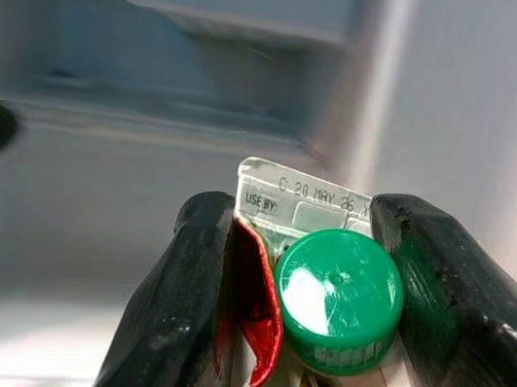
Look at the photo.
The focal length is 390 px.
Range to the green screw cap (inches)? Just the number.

2.8

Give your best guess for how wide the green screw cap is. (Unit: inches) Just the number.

0.9

